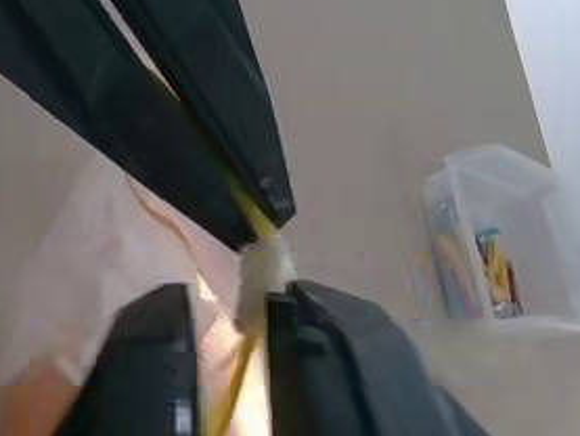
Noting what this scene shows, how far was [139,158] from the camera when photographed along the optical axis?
0.358ft

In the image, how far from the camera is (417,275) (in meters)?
0.458

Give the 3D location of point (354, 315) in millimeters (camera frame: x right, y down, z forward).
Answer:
(6, 9, 82)

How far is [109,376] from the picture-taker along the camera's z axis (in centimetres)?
7.1

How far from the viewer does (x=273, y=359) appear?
0.085 meters

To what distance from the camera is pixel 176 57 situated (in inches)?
4.15

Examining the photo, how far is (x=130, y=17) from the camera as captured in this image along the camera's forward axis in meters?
0.106

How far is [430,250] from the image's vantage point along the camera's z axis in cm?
48.0

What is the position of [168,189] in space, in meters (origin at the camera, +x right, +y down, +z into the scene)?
(-0.017, -0.004, 0.111)

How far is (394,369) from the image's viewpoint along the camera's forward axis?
2.92 inches

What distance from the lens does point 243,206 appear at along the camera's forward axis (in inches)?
4.41

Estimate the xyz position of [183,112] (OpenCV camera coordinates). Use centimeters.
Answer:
(-1.4, -1.4, 10.9)
